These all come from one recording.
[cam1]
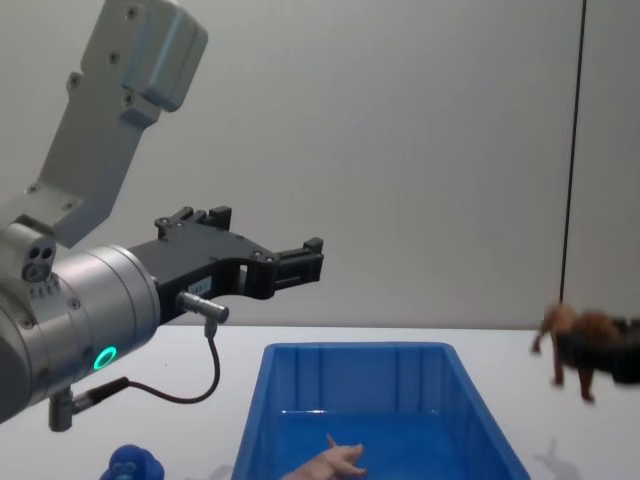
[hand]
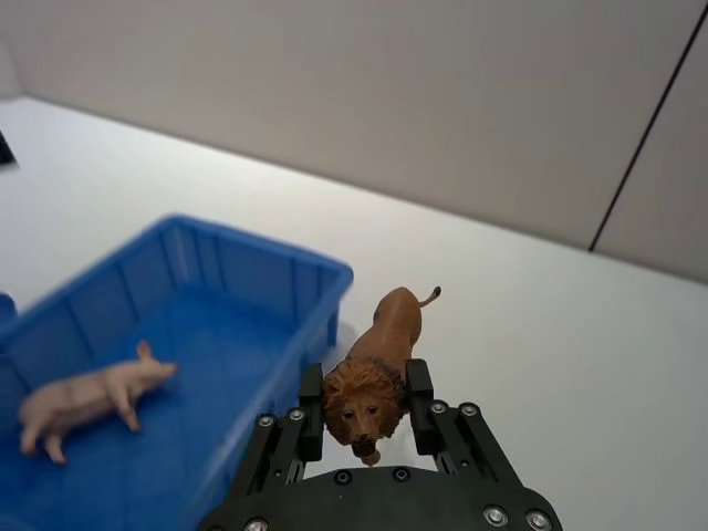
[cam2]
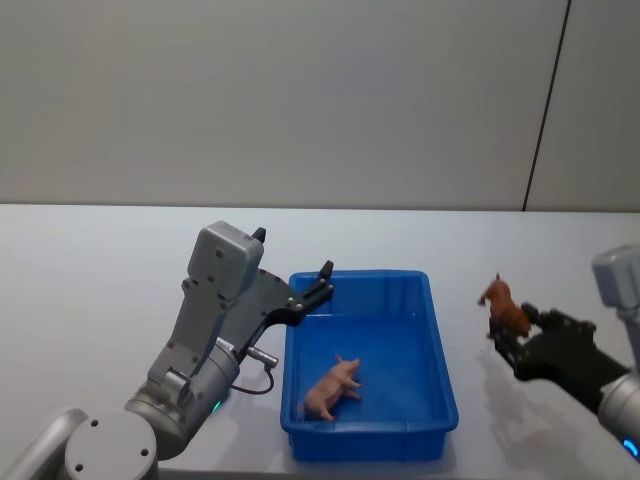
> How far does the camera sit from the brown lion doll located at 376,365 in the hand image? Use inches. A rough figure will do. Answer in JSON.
{"result_in": 7}
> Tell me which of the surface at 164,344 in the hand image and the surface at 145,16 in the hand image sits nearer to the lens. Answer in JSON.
{"result": "surface at 164,344 in the hand image"}
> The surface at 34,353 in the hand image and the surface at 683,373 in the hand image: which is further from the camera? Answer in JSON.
{"result": "surface at 683,373 in the hand image"}
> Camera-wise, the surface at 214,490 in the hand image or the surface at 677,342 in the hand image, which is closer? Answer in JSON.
{"result": "surface at 214,490 in the hand image"}
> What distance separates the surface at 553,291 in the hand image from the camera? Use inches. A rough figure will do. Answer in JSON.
{"result_in": 17}
